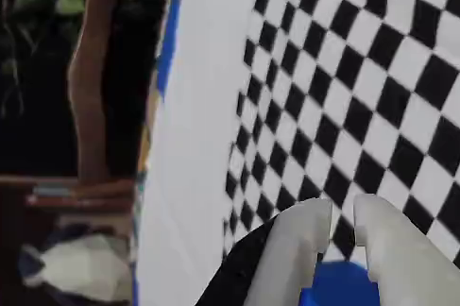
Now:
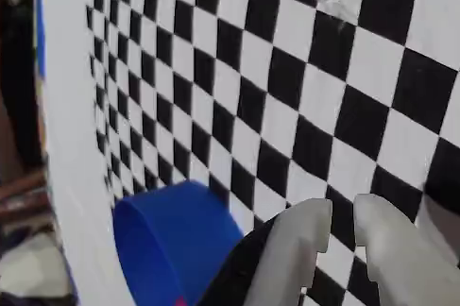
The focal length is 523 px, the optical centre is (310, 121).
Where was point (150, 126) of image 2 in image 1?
[315, 193]
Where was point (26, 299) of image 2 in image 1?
[68, 296]
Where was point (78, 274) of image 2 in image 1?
[147, 296]
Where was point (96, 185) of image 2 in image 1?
[209, 225]
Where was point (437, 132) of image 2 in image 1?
out of view
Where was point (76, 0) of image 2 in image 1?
[231, 26]
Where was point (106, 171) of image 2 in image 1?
[229, 216]
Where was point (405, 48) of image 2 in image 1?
out of view
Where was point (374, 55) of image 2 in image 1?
out of view
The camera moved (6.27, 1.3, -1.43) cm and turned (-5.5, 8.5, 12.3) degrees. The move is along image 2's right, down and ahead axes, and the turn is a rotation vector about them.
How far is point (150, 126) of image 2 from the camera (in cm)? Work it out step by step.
Match in image 1: (315, 193)
Lens distortion: too large to triangulate
Depth ~ 30.5 cm
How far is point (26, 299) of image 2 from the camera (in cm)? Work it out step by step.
Match in image 1: (68, 296)
Lens distortion: too large to triangulate
Depth ~ 118.2 cm
